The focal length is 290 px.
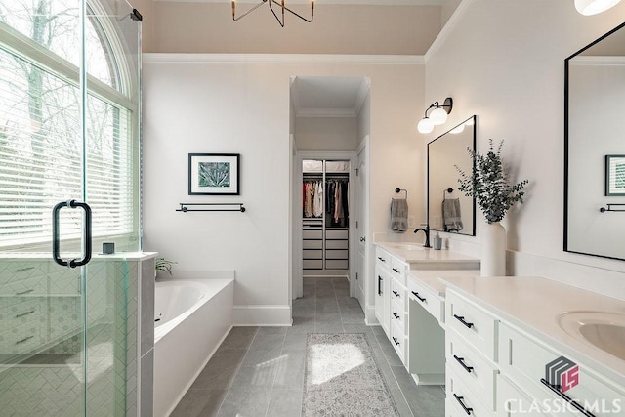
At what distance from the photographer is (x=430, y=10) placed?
350cm

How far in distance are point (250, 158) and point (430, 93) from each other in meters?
2.05

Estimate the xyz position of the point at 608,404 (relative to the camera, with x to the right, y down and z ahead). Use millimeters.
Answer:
(639, 423, 625)

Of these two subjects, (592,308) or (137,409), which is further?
(137,409)

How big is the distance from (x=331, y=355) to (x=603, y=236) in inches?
79.9

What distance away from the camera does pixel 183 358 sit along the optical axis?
6.66 feet

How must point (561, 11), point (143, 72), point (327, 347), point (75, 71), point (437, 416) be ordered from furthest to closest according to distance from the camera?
point (143, 72)
point (327, 347)
point (437, 416)
point (561, 11)
point (75, 71)

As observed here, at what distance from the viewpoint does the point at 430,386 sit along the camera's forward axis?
2078mm

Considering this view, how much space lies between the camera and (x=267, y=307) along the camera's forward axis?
321 centimetres

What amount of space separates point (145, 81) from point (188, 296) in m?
2.40

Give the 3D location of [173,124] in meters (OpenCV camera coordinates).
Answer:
(-1.54, -0.93, 3.21)

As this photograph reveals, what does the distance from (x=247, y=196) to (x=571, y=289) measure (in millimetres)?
2741

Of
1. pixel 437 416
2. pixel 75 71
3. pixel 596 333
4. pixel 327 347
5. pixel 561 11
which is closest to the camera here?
pixel 596 333

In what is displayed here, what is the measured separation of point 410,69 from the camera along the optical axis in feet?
10.5

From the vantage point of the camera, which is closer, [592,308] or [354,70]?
[592,308]

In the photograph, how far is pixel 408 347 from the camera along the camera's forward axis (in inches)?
80.8

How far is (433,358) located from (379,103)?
251 cm

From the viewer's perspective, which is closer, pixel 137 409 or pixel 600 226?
pixel 600 226

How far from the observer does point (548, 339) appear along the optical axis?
0.77m

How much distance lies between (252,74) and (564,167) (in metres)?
2.91

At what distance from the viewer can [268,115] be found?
3213 millimetres

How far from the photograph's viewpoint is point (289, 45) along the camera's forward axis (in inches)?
139

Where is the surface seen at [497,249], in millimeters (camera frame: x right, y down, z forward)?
(1065, 236, 1668)
